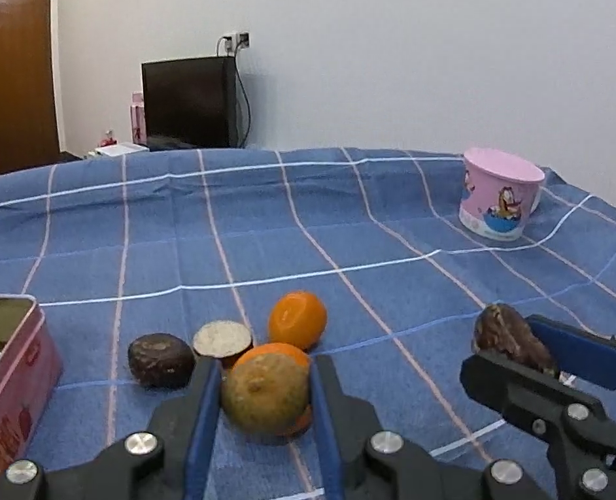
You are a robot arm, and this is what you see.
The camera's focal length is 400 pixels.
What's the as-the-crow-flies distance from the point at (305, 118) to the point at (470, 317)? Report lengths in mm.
1346 millimetres
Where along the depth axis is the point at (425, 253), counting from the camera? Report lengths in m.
0.367 metres
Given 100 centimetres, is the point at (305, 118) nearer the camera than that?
no
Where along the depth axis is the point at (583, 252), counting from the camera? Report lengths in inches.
14.8 inches
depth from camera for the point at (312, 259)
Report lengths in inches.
13.7 inches
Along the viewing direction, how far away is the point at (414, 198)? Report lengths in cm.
47.9 centimetres
